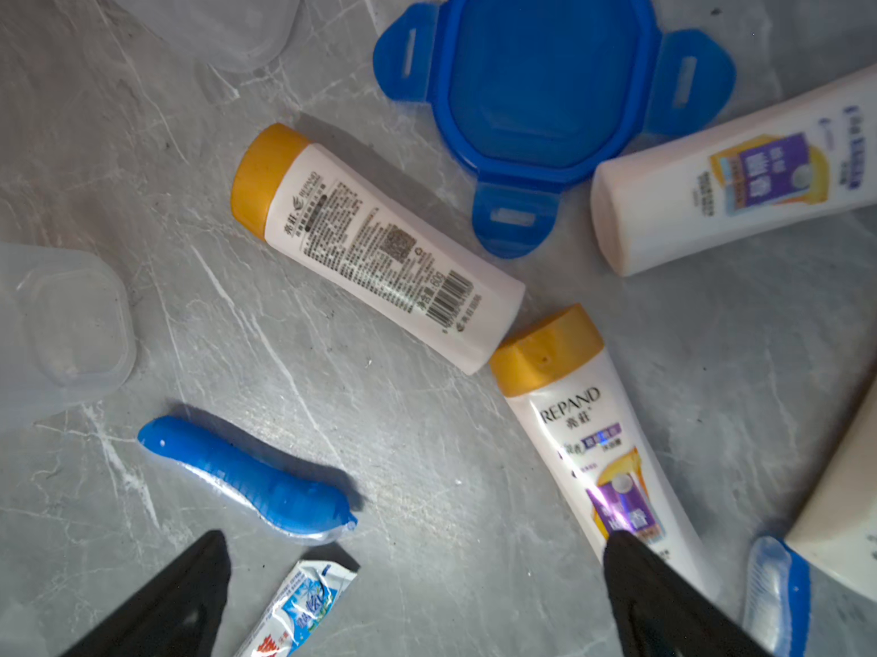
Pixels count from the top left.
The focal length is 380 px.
Which direction and how far sideways to align the fingertips with the toothpaste tube @ x=315, y=584 in centimetres? Use a full sentence.
Answer: The side offset from the fingertips to the toothpaste tube @ x=315, y=584 works out to 4.9 centimetres to the left.
Up or down relative to the camera picture to get the arm pointing at the bottle @ x=869, y=138? Use a full sentence.
Answer: Aiming the end effector at the bottle @ x=869, y=138 requires, in the camera image, a move up.
Is the gripper more to the left than the bottle @ x=869, y=138 is? (Y/N)
Answer: Y
Based on the hand-eye camera, up or down to aim at the toothpaste tube @ x=315, y=584? Use a full sentence.
Answer: To aim directly at the toothpaste tube @ x=315, y=584, the end effector must shift, in its own camera frame, down.
From the tips of the fingers, how far forward along the approach axis is the bottle @ x=869, y=138 in centimetres? Use a full sentence.
Answer: The approach-axis offset between the TCP and the bottle @ x=869, y=138 is 7.5 centimetres.
Determine if the end effector, advanced 3 centimetres along its pointing direction, would still be short of the toothpaste tube @ x=315, y=584. (Y/N)
Answer: Y
